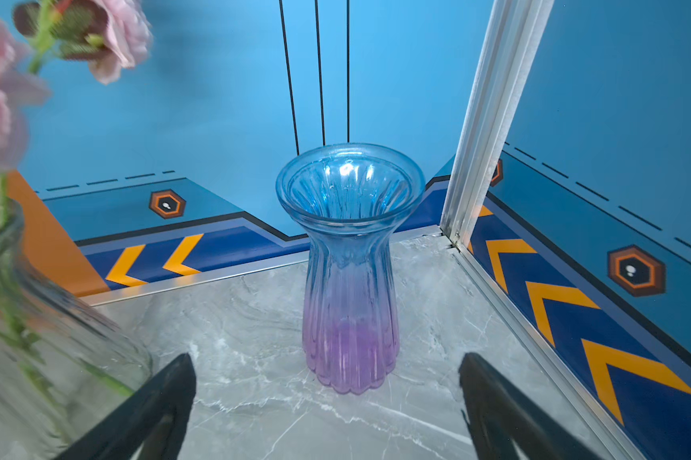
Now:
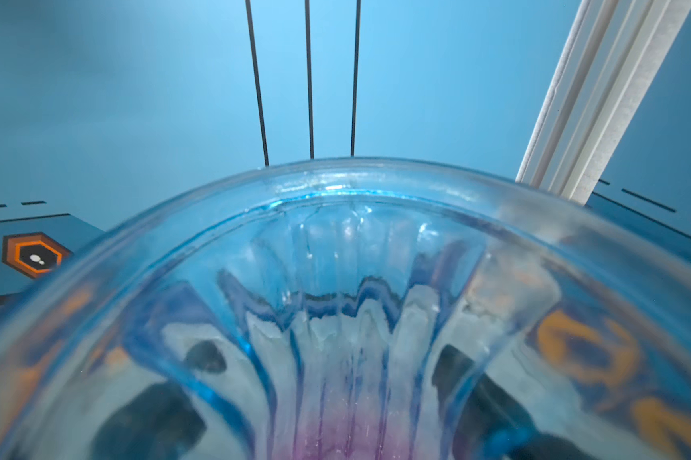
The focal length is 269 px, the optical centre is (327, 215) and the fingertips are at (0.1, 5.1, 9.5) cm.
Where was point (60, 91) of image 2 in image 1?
[186, 107]
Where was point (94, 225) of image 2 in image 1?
[199, 184]
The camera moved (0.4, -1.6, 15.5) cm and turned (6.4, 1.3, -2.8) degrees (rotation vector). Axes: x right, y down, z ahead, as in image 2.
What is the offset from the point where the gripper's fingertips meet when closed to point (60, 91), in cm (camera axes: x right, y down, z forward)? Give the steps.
Match in image 1: (186, 107)
Lens distortion: small
Without the rotation = (186, 107) rotated by (-6.4, -1.3, 2.8) degrees = (188, 133)
Shift in x = 188 - 60 = 128 px
Pixels from centre = 188 - 327 = -139 px
Depth = (focal length × move right - pixels from centre × move ahead) / shift = (269 × 0.4 - (-139) × 15.5) / 128 = (107.6 - (-2154.5)) / 128 = 2262.1 / 128 = 17.7 cm
Right of the camera ≈ -17.7 cm
Down from the camera ≈ -7.6 cm
From the fingertips = (right, down, depth) - fingertips = (-17.7, -7.6, 17.7) - (0.1, 5.1, 9.5) = (-17.8, -12.7, 8.2) cm
If I closed now, would that point be between the fingertips? no
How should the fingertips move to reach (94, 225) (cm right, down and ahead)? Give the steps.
Match in image 1: (199, 184)
Lens distortion: small
Without the rotation = (199, 184) rotated by (-6.4, -1.3, 2.8) degrees = (193, 208)
Shift in x = 193 - 94 = 99 px
Pixels from centre = 193 - 327 = -134 px
Depth = (focal length × move right - pixels from centre × move ahead) / shift = (269 × 0.4 - (-134) × 15.5) / 99 = (107.6 - (-2077)) / 99 = 2184.6 / 99 = 22.1 cm
Right of the camera = (x - centre x) × depth / focal length = (94 - 327) × 22.1 / 269 = -19.1 cm
Down from the camera = (y - centre y) × depth / focal length = (225 - 215) × 22.1 / 269 = 0.8 cm
From the fingertips = (right, down, depth) - fingertips = (-19.1, 0.8, 22.1) - (0.1, 5.1, 9.5) = (-19.2, -4.3, 12.6) cm
If I closed now, would that point be between the fingertips? no
